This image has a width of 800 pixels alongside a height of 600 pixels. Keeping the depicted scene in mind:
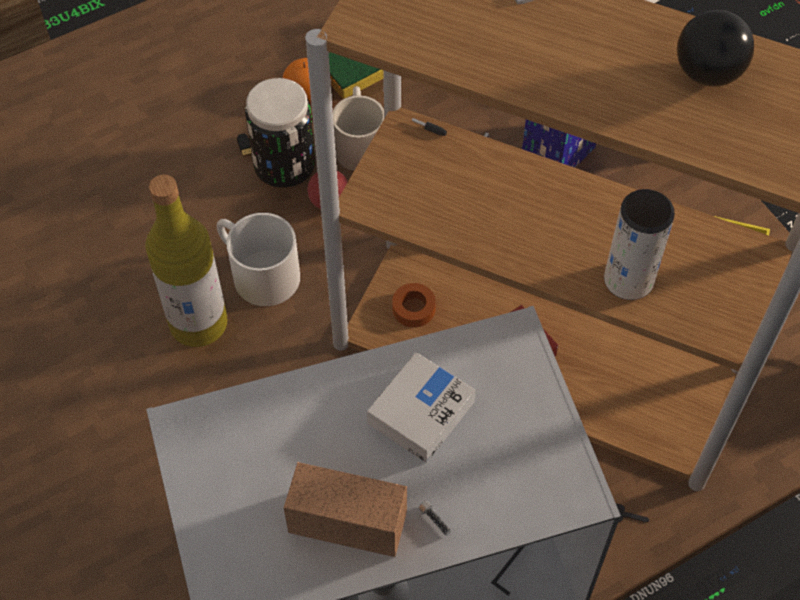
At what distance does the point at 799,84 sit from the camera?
1.204 meters

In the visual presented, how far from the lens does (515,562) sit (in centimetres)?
157.1

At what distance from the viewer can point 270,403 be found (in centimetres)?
136.1

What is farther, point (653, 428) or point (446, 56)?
point (653, 428)

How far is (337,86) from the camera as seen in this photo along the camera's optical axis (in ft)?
6.324

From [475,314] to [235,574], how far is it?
0.583m

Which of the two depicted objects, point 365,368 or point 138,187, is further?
point 138,187

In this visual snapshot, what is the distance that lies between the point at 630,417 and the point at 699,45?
62.2 centimetres

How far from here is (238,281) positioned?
173.2 cm

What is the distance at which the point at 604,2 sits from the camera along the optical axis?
1.255m

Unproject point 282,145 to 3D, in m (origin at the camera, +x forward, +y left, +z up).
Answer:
(1.769, 0.155, 0.204)

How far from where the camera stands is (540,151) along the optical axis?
183.6cm

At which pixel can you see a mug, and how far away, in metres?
[358,123], 1.890 metres

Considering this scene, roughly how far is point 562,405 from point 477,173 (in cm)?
29.7

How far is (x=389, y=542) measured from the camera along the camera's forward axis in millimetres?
1245

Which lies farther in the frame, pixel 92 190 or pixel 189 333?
pixel 92 190

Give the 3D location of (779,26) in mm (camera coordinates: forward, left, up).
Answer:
(3069, -868, 626)

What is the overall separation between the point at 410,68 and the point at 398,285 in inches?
22.69
